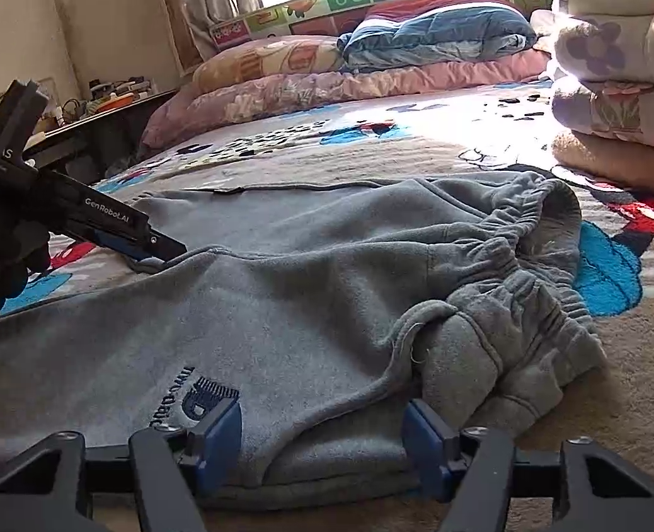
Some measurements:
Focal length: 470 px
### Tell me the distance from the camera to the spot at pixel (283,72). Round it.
roughly 1.4 metres

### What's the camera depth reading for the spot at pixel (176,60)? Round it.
roughly 1.9 metres

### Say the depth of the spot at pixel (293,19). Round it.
roughly 1.6 metres

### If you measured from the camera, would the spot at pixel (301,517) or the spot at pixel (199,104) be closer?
the spot at pixel (301,517)

